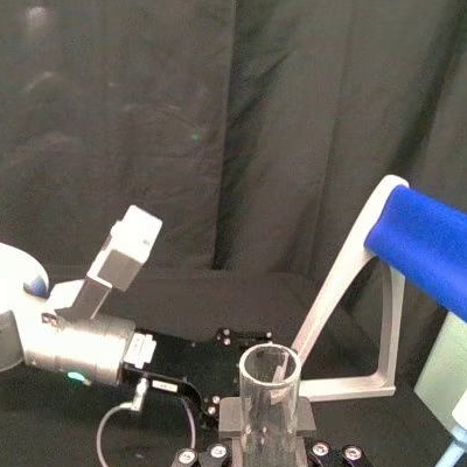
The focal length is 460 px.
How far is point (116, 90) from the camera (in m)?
0.71
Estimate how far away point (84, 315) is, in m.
0.35
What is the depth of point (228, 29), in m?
0.69
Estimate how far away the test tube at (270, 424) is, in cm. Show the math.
Real span ~ 1.9 cm
Edge pixels: (242, 424), (295, 424)
Span in the image = 295 - 242 = 53 px
Distance = focal length * real span / span in the image = 460 * 1.9 / 53 = 16.5 cm
